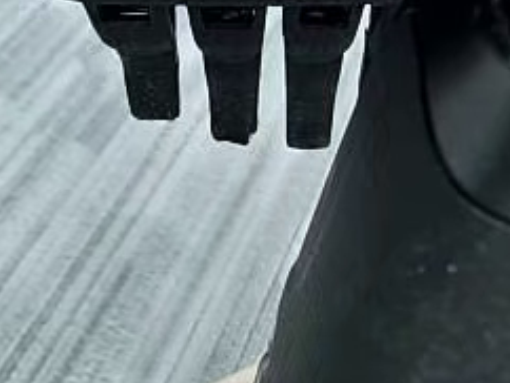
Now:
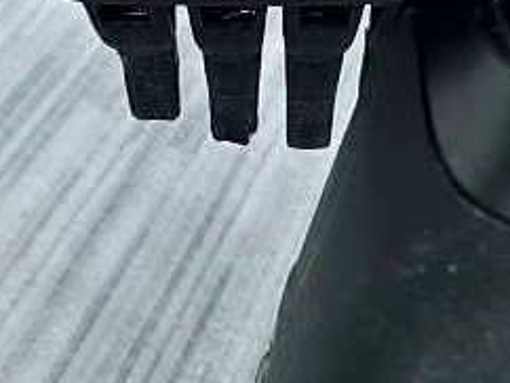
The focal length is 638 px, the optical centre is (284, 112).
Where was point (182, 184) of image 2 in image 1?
[86, 178]
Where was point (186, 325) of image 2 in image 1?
[79, 320]
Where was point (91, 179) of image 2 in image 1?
out of view
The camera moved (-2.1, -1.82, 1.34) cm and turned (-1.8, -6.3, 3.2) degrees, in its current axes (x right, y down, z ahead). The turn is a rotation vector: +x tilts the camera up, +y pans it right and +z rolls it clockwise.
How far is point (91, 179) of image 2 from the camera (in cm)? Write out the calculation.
Same point in image 1: out of view, so can't triangulate
Estimated depth ≈ 63.9 cm
